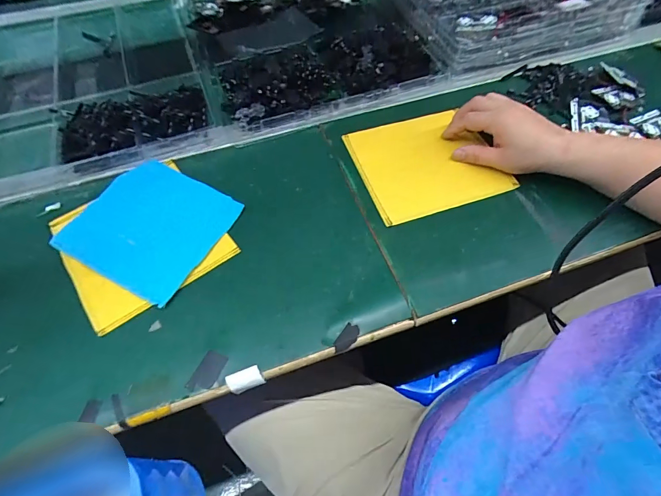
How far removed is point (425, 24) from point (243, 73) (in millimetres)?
295

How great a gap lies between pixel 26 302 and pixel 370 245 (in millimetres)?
354

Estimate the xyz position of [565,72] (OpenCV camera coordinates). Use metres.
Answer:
(0.351, -0.262, 0.537)

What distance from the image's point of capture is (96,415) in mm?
312

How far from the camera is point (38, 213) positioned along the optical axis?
435mm

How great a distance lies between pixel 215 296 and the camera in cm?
36.8

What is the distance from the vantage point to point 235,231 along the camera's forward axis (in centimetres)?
40.8

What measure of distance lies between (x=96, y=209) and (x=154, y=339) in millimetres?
189

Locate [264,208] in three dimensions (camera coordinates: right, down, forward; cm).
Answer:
(-7.6, -4.6, 42.3)

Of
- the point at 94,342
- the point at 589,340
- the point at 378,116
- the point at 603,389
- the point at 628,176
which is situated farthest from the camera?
the point at 378,116

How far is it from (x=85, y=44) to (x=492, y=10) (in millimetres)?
666

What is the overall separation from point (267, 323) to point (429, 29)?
0.514 metres

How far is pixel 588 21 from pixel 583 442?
626 mm

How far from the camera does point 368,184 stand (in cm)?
42.8

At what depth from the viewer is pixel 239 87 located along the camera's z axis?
1.659 feet

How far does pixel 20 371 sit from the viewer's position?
13.21 inches

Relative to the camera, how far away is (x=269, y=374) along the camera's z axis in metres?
0.331

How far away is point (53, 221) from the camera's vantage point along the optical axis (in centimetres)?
42.4

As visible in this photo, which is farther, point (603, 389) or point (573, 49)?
point (573, 49)

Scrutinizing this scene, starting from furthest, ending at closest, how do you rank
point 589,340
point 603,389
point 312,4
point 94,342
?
point 312,4 → point 94,342 → point 589,340 → point 603,389

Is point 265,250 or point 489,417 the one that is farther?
point 265,250

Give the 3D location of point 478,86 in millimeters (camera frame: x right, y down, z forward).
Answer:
(225, -247, 550)

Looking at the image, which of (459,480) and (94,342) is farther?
(94,342)
